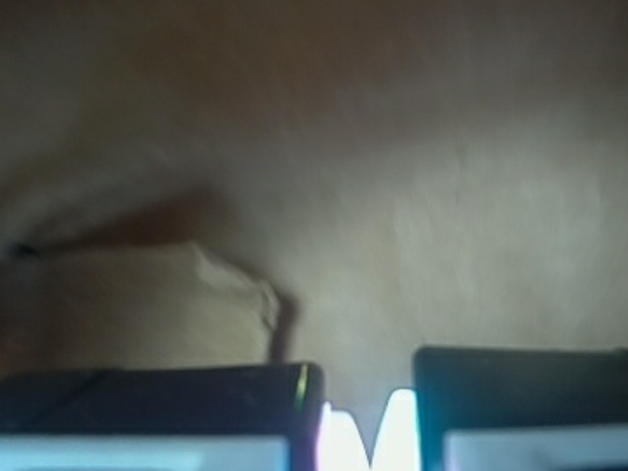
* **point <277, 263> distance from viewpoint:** 6.2 inches
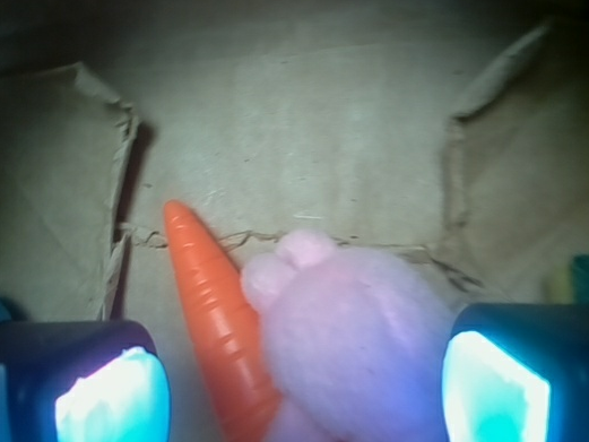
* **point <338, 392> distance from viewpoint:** 3.1 inches
